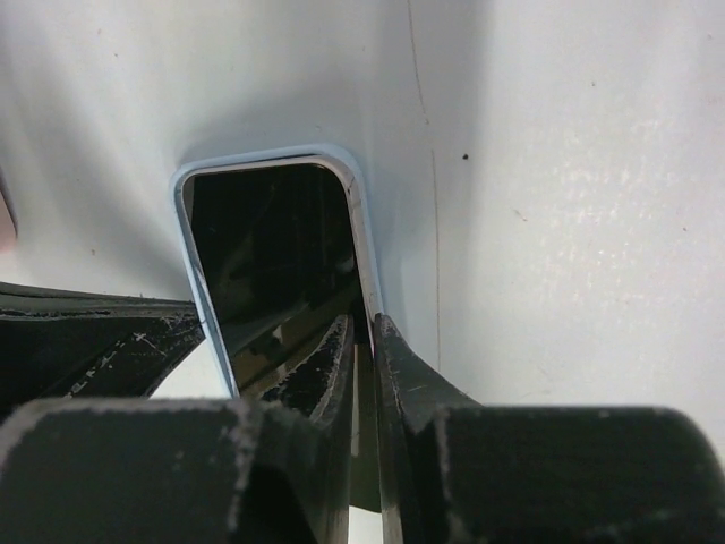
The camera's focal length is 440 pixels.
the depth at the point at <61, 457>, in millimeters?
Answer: 32
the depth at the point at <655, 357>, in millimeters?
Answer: 151
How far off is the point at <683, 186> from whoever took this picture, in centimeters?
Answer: 13.1
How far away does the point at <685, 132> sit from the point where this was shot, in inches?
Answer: 5.0
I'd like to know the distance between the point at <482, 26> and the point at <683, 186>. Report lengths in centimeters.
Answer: 7.7
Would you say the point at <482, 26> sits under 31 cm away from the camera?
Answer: yes
